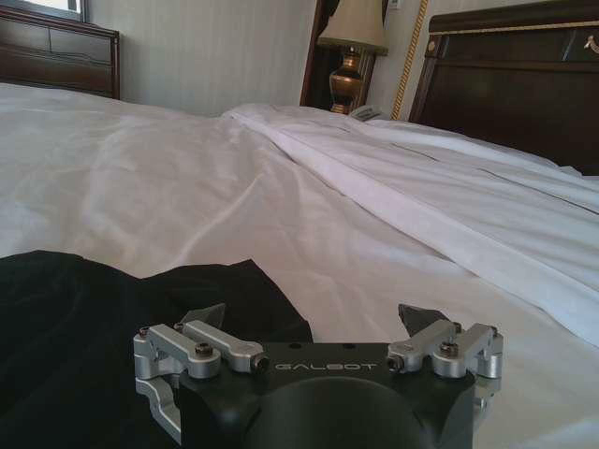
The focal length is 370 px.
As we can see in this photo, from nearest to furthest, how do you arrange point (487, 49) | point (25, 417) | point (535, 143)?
point (25, 417) < point (535, 143) < point (487, 49)

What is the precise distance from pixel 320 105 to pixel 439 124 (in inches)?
73.58

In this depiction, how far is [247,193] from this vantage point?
1.852 feet

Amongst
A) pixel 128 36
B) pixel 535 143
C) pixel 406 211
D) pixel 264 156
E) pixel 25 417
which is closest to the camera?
pixel 25 417

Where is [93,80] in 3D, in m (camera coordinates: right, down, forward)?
(-1.393, -1.018, 2.506)

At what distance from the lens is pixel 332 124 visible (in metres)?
1.093

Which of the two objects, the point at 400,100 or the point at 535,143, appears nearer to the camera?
the point at 535,143

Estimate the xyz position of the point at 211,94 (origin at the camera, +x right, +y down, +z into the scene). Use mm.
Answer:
(-739, -1186, 3246)

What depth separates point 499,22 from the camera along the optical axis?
147.0 cm

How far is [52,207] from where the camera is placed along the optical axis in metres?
0.415

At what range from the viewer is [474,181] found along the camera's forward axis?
1.855 ft

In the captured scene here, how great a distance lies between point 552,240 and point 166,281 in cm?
40.3

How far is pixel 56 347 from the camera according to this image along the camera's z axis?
214mm

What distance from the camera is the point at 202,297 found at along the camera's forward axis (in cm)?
27.8

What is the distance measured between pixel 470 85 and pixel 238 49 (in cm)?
219.7

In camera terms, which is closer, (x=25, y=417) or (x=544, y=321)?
(x=25, y=417)

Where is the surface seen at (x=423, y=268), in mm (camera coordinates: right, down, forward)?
(150, 48, 429)

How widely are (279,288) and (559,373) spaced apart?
0.734 feet

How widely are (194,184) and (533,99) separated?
1.405 meters

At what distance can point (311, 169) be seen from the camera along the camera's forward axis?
78.4 cm

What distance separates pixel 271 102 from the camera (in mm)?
3444

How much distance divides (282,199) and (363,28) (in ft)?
6.153

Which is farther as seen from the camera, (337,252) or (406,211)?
(406,211)
